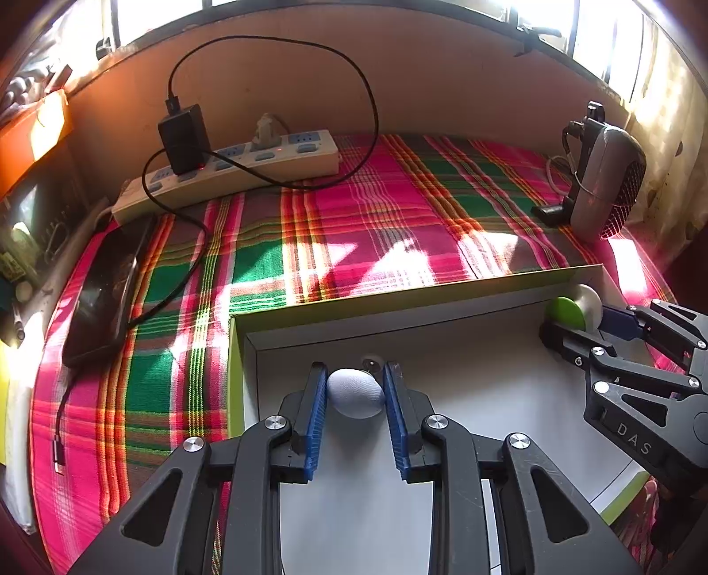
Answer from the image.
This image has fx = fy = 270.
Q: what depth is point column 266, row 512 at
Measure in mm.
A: 44 mm
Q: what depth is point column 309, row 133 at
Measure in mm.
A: 262 mm
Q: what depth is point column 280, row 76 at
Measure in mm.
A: 241 mm
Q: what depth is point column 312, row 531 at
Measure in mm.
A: 86 mm
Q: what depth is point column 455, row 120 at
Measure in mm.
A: 319 mm
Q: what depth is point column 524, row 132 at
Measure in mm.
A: 332 mm
